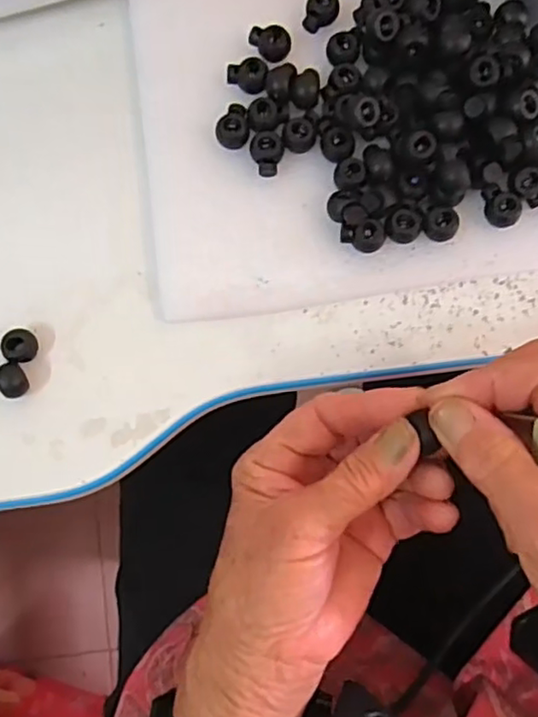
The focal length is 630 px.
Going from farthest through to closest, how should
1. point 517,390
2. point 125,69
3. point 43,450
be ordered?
point 125,69 → point 43,450 → point 517,390

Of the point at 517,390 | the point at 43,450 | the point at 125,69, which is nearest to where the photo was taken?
the point at 517,390

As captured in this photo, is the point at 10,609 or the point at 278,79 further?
the point at 10,609

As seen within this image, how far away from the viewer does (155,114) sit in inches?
13.69

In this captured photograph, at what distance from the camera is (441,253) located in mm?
330

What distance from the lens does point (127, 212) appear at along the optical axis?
0.343 metres

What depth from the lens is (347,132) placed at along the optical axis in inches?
13.01

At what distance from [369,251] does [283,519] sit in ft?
0.483

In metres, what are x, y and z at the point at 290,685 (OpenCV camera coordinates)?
(0.009, 0.137, 0.261)

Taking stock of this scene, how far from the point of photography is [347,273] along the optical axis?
330 millimetres

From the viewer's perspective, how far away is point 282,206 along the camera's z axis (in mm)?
334

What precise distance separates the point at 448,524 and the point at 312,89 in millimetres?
226

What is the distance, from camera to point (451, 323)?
333mm

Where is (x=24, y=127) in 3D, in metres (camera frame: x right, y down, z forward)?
(-0.140, -0.132, 0.365)

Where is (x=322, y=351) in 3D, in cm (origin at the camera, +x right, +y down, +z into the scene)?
(2.8, -0.4, 32.9)

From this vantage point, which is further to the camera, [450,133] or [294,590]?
[450,133]

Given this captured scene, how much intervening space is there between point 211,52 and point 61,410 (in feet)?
0.690

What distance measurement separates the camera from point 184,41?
1.171 ft

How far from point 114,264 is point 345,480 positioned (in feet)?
0.572

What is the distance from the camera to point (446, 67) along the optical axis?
0.332 meters

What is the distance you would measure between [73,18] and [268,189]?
16.2 cm

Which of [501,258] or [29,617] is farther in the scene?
[29,617]

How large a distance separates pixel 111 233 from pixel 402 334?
0.538 feet
